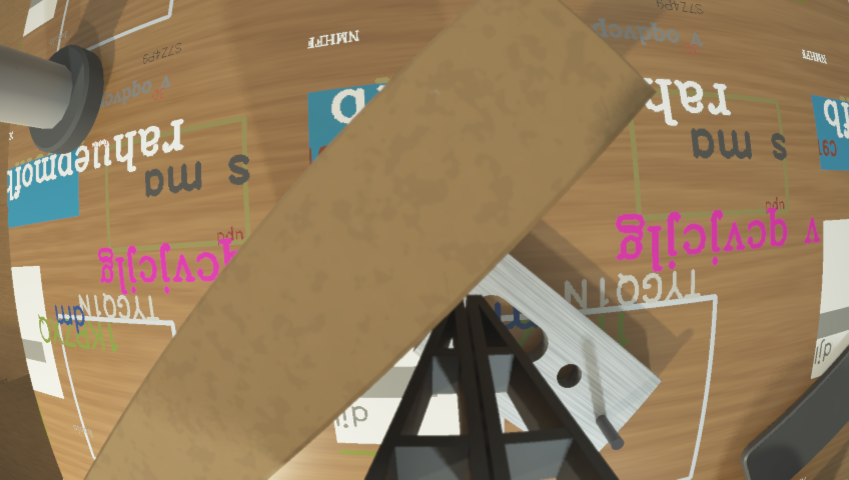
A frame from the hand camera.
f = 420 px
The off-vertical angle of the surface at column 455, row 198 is 90°.
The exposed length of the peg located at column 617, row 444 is 2.9 cm.
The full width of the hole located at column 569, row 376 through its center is 1.5 cm.
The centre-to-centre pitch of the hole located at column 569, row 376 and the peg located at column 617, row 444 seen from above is 3.8 cm.
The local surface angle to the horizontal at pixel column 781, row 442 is 0°.
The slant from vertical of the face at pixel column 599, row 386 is 90°.
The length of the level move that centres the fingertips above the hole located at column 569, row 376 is 8.9 cm.
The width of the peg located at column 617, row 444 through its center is 0.7 cm.
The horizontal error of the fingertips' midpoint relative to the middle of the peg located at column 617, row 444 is 12.6 cm.
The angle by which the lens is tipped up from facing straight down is 5°.
